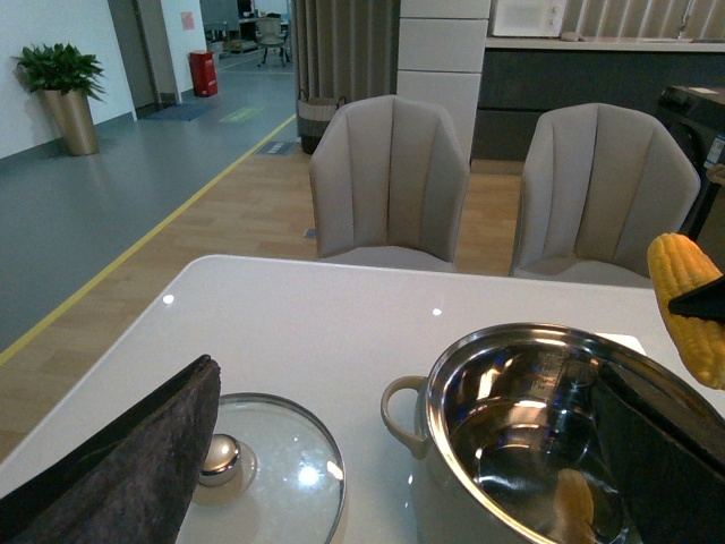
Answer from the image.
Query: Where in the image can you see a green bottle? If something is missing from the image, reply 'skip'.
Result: skip
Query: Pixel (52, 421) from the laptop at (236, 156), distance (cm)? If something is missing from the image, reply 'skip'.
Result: skip
Query: How far does pixel (188, 406) sit from pixel (664, 516) (cm)?
Result: approximately 8.7 cm
Query: how far between the pot at (454, 374) and pixel (339, 351)
(in cm)
If something is missing from the image, reply 'skip'.
Result: approximately 26.0 cm
